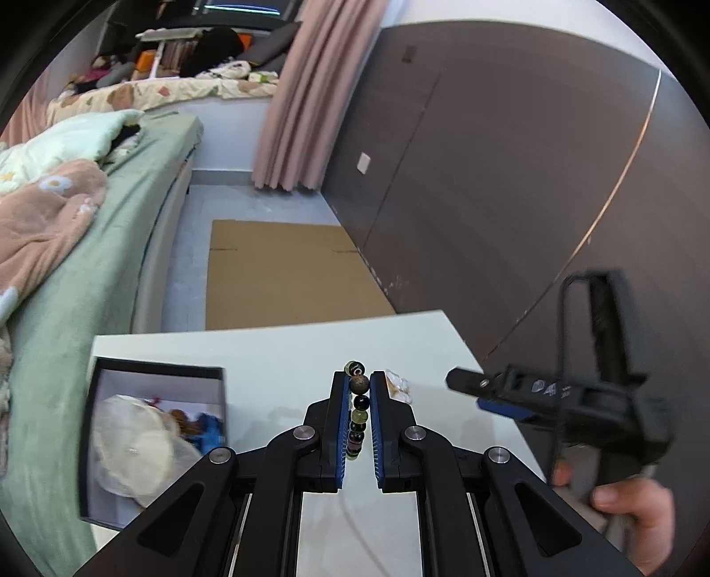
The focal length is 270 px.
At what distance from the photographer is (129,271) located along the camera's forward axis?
1.045 feet

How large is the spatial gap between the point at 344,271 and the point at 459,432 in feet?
3.063

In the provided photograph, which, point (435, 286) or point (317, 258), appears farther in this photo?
point (317, 258)

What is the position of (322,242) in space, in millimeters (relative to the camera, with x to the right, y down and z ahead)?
(-158, -308, 1229)

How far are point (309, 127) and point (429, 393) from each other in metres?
1.415

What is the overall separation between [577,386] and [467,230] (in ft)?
2.320

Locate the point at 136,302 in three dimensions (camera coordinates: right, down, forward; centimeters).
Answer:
(-41.5, -1.2, 38.9)

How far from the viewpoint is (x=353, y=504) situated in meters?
0.175

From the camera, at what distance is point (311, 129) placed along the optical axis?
1208mm

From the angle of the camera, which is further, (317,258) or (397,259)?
(317,258)

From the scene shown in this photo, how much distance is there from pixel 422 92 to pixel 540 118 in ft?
1.753

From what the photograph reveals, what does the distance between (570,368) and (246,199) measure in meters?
1.553

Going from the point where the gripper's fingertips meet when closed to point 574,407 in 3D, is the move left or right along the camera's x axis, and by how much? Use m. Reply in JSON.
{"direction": "right", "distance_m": 0.111}

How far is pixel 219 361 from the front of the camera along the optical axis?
8.76 inches

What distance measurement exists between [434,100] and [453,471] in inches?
42.60

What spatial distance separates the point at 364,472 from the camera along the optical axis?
198 mm

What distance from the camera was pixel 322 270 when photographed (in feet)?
3.550

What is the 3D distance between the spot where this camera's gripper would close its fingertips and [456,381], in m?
0.097

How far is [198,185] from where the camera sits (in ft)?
4.191

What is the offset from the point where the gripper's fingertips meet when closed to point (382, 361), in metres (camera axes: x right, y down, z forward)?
(0.027, 0.021, 0.157)

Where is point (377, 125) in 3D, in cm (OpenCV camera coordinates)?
(9.3, -84.8, 105.6)

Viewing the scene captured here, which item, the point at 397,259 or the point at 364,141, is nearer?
the point at 397,259

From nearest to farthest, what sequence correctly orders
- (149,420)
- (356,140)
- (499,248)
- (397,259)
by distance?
(149,420) < (499,248) < (397,259) < (356,140)

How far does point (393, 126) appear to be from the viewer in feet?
3.152

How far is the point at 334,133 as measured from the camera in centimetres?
128.8

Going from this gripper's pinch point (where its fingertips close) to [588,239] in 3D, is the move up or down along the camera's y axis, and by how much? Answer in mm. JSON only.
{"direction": "up", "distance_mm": 186}

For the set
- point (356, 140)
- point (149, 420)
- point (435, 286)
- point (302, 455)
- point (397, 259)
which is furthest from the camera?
point (356, 140)
